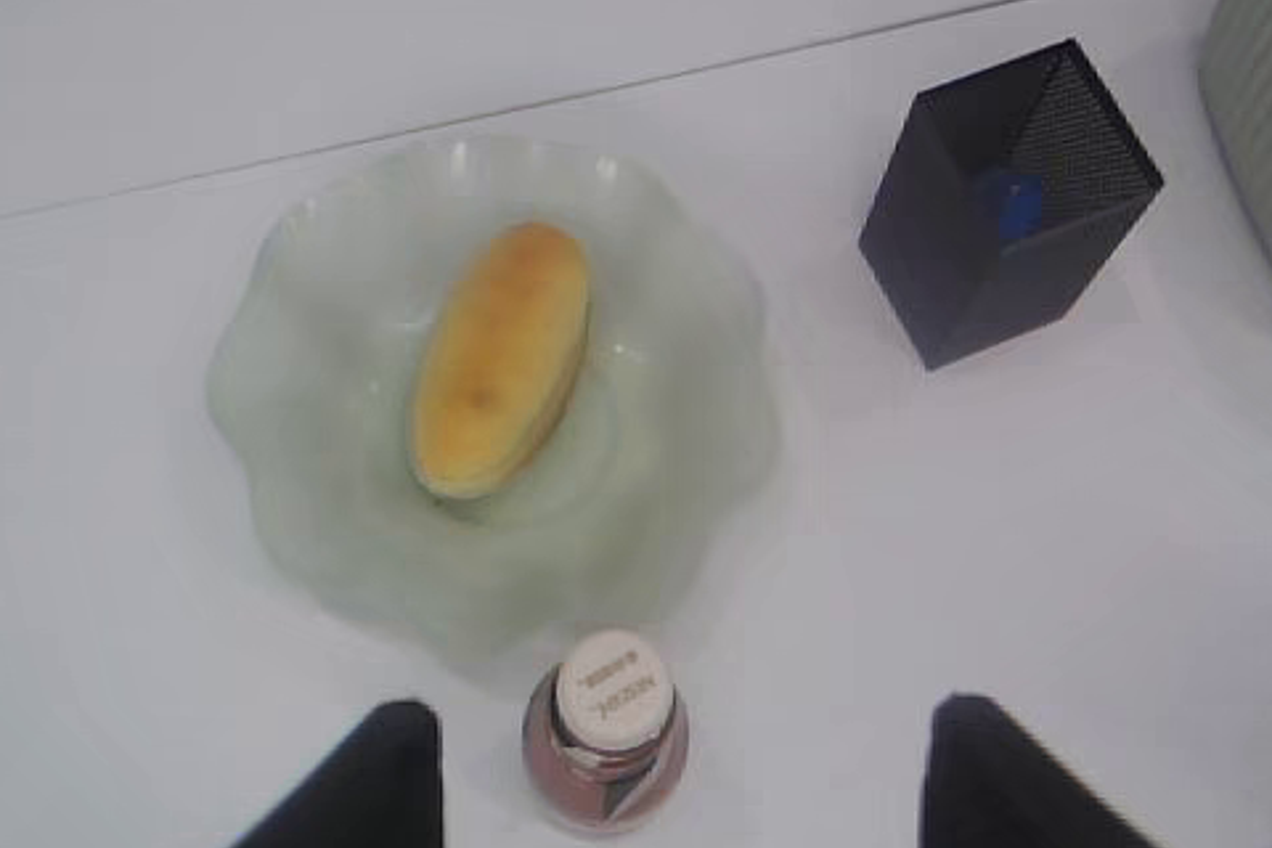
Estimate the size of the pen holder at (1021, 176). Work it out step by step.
True span ~ 12.1 cm
Edges: (875, 270), (1129, 127)
Span in the image = sqrt((1129 - 875)**2 + (270 - 127)**2) = 291 px
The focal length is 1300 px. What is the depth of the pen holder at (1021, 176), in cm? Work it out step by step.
Distance from the camera = focal length * true span / span in the image = 1300 * 12.1 / 291 = 54.1 cm
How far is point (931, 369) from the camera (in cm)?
57.3
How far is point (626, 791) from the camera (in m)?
0.408
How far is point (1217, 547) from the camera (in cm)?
55.4
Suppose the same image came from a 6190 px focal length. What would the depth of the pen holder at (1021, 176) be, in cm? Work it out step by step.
Distance from the camera = focal length * true span / span in the image = 6190 * 12.1 / 291 = 257.4 cm
